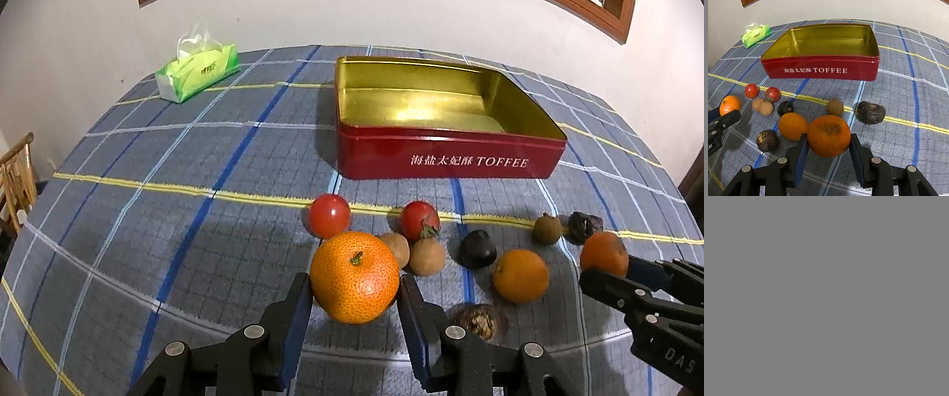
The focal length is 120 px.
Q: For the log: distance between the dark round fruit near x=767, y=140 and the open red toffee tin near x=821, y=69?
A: Best guess: 144 millimetres.
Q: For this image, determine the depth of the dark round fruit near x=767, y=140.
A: Looks like 145 millimetres.
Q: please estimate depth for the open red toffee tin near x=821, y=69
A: 212 millimetres.
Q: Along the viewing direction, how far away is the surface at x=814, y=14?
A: The depth is 594 millimetres.
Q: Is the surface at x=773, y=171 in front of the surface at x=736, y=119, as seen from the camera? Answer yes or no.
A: yes
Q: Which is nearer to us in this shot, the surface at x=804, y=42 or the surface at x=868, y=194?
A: The surface at x=868, y=194, by the look of it.
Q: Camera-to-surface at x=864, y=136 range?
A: Close to 151 millimetres.
